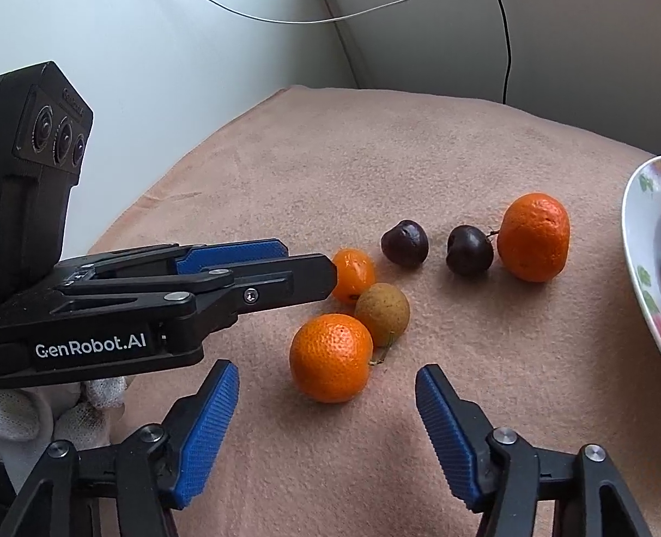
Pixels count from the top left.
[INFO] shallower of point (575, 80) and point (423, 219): point (423, 219)
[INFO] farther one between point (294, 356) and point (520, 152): point (520, 152)
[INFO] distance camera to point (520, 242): 12.7 cm
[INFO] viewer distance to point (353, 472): 11.6 cm
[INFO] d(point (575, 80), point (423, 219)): 29.7 cm
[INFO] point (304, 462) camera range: 12.4 cm
